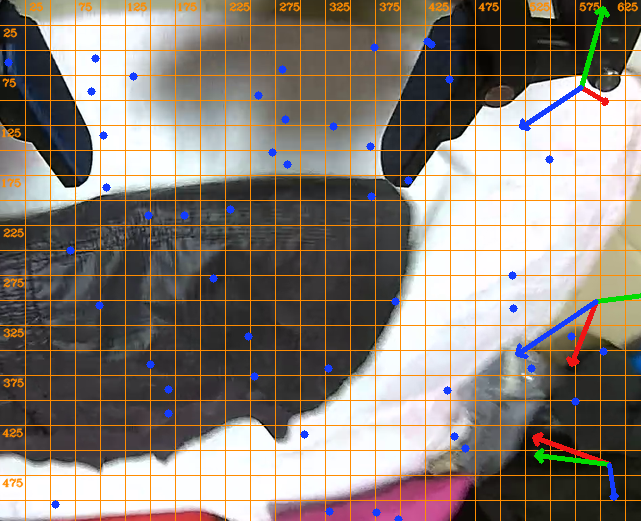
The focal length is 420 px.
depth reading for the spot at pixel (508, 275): 0.47 m
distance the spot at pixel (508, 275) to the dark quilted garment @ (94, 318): 0.44 m
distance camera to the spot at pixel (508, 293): 0.51 m
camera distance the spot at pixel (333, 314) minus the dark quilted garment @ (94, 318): 0.08 m
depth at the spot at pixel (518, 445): 0.68 m
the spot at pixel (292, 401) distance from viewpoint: 0.37 m
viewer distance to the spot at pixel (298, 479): 0.64 m
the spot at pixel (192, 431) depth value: 0.39 m
